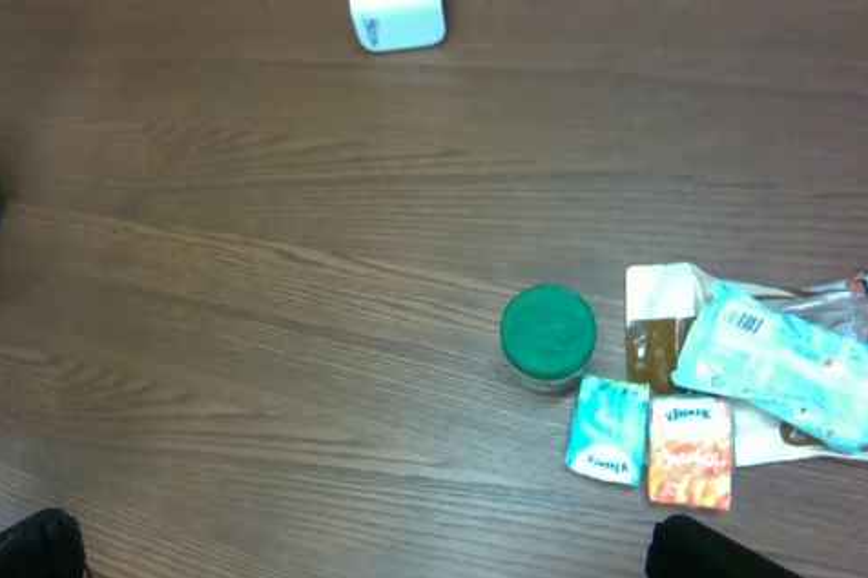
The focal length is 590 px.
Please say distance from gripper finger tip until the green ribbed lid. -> 34.4 centimeters
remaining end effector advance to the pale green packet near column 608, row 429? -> 29.1 centimeters
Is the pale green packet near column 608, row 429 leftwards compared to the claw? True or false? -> false
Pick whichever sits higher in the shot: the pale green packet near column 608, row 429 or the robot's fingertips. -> the pale green packet near column 608, row 429
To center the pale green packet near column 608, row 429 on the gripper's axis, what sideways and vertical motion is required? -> 17.2 centimeters to the right, 17.7 centimeters down
